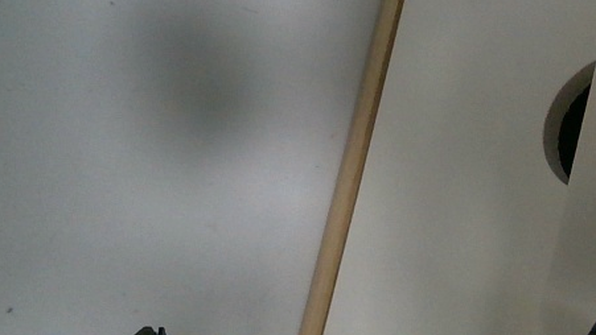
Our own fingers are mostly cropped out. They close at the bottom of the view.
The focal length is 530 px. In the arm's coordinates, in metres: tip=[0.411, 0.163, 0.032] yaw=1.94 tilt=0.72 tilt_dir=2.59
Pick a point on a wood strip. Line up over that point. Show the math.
Wood strip: at (345, 191)
Where the gripper would land: (353, 329)
Offset right in the picture ≈ 0.082 m
Offset up in the picture ≈ 0.017 m
Picture right, in the arm's axes = (cos(yaw), sin(yaw)) = (cos(1.94), sin(1.94)) = (-0.361, 0.933)
Picture up, in the arm's axes = (-sin(yaw), cos(yaw)) = (-0.933, -0.361)
Move = offset right × picture right + offset up × picture up = 0.082 × (-0.361, 0.933) + 0.017 × (-0.933, -0.361) = (-0.045, 0.070) m
Target = tip + move = (0.411, 0.163) + (-0.045, 0.070) = (0.366, 0.233) m
Length of the move = √((-0.045)² + 0.070²) = 0.083 m
Lined up before the move (within 0.02 m)? 0.083 ≥ 0.02, so no
